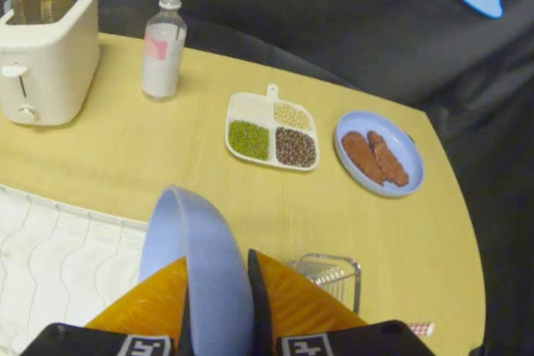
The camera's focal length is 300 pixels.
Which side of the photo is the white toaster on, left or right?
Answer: left
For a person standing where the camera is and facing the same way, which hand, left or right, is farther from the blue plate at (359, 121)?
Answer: left
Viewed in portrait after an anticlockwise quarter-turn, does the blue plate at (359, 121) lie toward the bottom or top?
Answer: top
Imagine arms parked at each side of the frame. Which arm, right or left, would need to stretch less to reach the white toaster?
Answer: left
